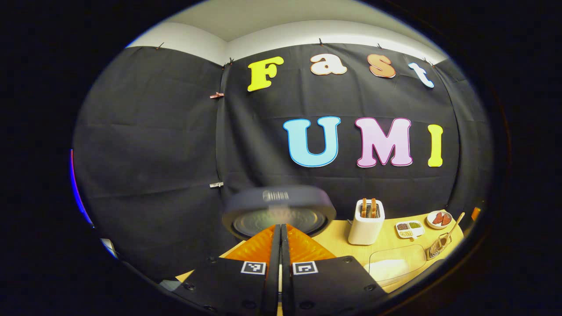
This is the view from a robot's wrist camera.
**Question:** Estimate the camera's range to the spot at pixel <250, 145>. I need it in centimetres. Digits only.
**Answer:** 89.1

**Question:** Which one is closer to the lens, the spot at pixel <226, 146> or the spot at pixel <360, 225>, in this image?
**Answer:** spot at pixel <360, 225>

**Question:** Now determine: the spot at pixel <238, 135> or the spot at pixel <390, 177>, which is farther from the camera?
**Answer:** spot at pixel <238, 135>

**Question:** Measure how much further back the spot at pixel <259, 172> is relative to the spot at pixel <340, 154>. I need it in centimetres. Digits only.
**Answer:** 18.5

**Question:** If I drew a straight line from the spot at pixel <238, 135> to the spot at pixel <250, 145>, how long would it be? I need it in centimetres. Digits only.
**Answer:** 13.3

